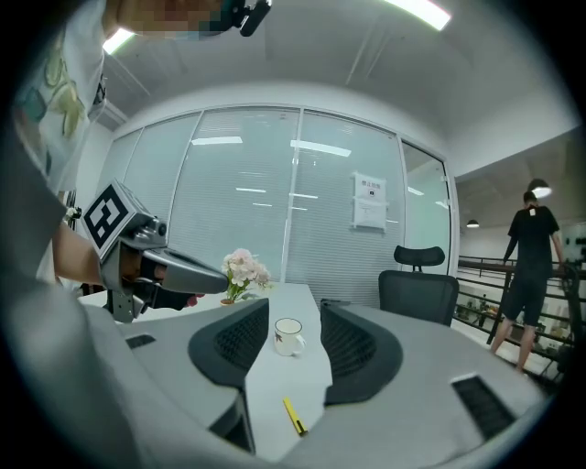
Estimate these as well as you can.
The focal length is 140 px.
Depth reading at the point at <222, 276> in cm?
Around 15.3 centimetres.

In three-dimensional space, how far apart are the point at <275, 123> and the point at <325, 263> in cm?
Roughly 137.6 centimetres in a straight line.

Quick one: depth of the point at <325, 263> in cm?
109.2 centimetres.

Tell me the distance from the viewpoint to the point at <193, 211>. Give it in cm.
Maybe 106.1 centimetres.

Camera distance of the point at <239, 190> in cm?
I'd estimate 108.3 centimetres.

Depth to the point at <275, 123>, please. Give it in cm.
112.7 centimetres or so.

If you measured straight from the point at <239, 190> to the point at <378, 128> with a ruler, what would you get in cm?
Approximately 161.2 centimetres.

